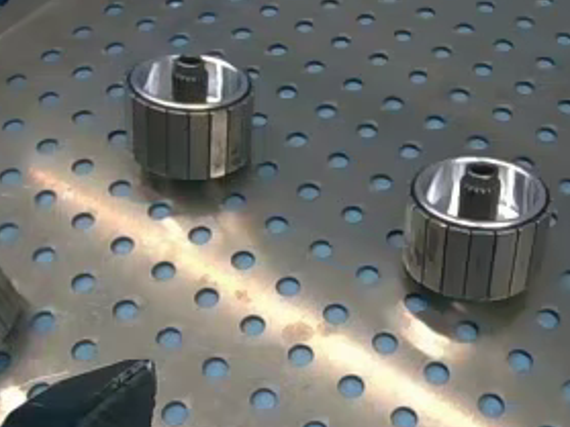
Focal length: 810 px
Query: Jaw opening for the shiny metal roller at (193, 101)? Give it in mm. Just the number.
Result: 36
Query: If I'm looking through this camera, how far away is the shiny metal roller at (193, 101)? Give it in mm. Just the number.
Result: 249
